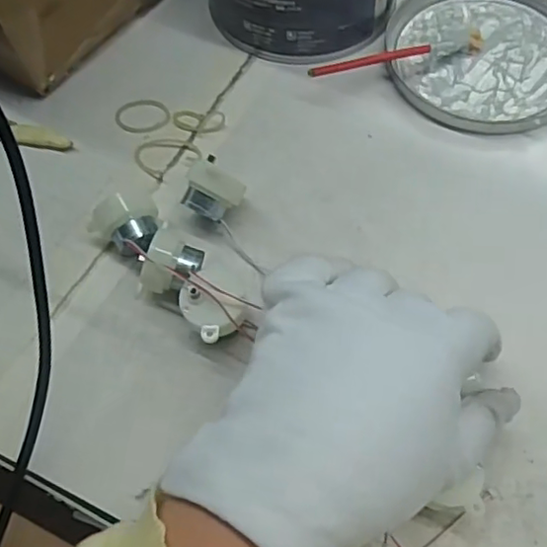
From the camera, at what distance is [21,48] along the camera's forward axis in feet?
1.20

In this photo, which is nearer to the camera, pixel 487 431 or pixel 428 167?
pixel 487 431

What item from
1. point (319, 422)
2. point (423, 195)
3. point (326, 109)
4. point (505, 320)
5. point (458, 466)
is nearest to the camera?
point (319, 422)

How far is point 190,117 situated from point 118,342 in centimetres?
15.1

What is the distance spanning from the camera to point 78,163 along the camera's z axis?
0.37 m

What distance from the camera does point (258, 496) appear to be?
169 millimetres

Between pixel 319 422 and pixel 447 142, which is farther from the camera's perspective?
pixel 447 142

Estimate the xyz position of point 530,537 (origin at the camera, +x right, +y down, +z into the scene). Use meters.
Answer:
(0.113, 0.116, 0.248)

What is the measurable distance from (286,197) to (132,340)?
0.12 meters

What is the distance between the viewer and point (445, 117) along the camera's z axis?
0.37 metres

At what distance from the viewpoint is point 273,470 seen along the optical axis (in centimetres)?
17.3

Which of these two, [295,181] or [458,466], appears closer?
[458,466]

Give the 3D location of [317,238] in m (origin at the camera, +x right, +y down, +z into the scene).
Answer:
(0.025, -0.019, 0.334)

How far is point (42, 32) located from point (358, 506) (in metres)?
0.33

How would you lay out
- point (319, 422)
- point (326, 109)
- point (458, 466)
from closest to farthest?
point (319, 422)
point (458, 466)
point (326, 109)

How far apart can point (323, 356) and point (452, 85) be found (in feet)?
0.84

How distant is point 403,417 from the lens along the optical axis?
0.629ft

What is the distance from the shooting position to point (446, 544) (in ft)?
0.82

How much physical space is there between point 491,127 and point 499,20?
0.322ft

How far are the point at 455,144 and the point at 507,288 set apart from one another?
0.332ft

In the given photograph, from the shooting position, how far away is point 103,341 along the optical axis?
31.7 centimetres

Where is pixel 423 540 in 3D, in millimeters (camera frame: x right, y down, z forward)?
(65, 116, 249)

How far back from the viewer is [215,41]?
1.366ft
